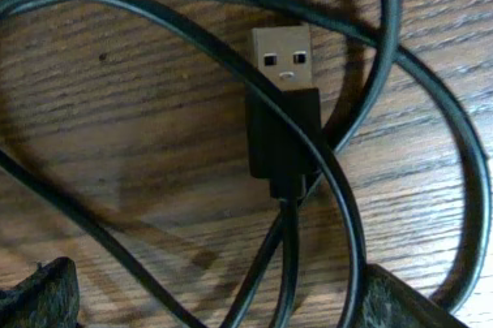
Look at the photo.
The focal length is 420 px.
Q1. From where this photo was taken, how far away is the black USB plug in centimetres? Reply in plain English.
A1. Seen from the camera, the black USB plug lies at a depth of 9cm.

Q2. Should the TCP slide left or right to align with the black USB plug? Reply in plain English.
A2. Compared with the jaws, the black USB plug is off to the right.

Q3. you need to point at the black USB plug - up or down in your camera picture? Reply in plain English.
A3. For the fingers to point right at the black USB plug, the wrist-cam view says move up.

